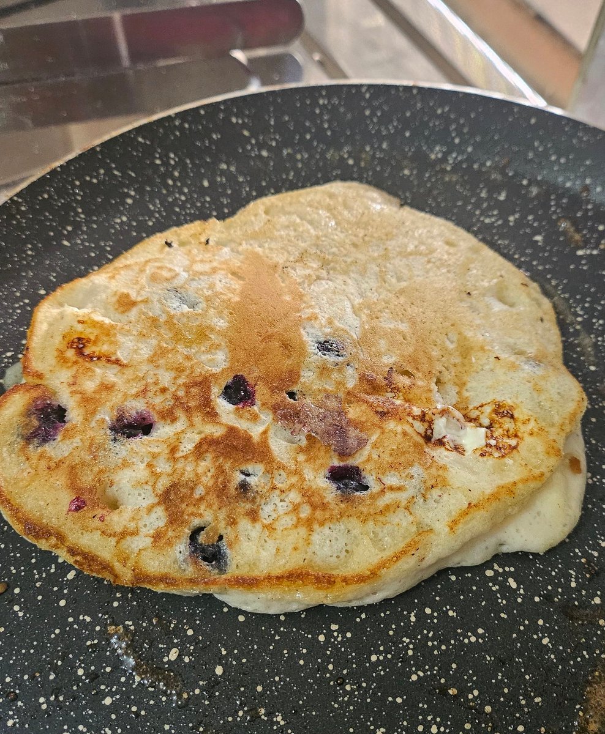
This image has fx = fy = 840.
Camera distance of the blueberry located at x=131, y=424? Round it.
Around 23 cm.
